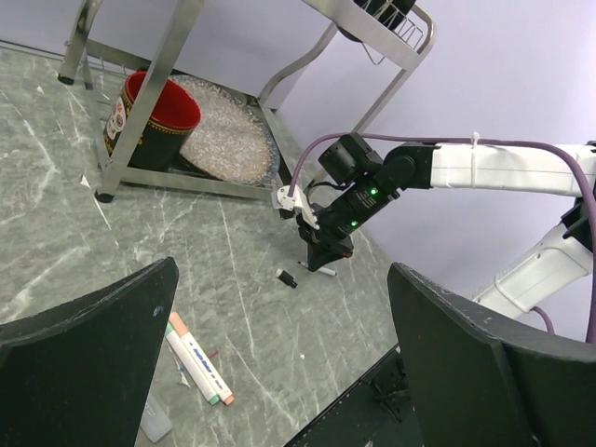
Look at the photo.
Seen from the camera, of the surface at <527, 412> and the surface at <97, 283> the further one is the surface at <97, 283>.
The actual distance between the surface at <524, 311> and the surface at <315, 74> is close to 788 mm.
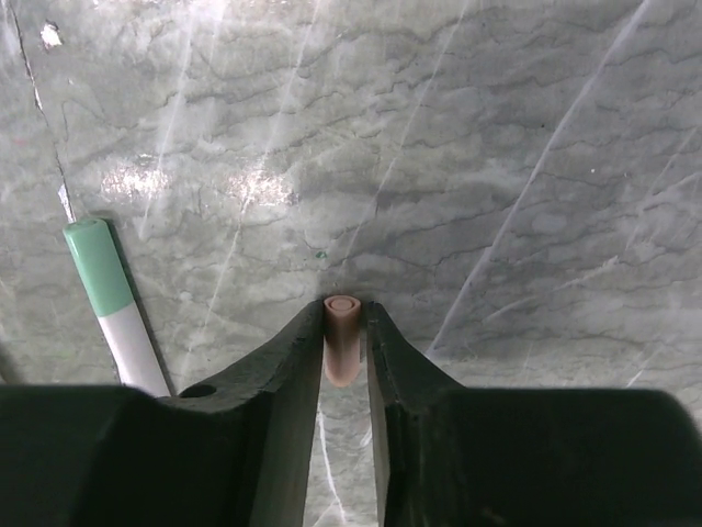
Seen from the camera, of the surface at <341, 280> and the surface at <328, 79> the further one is the surface at <341, 280>.
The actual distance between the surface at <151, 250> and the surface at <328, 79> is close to 81 mm.
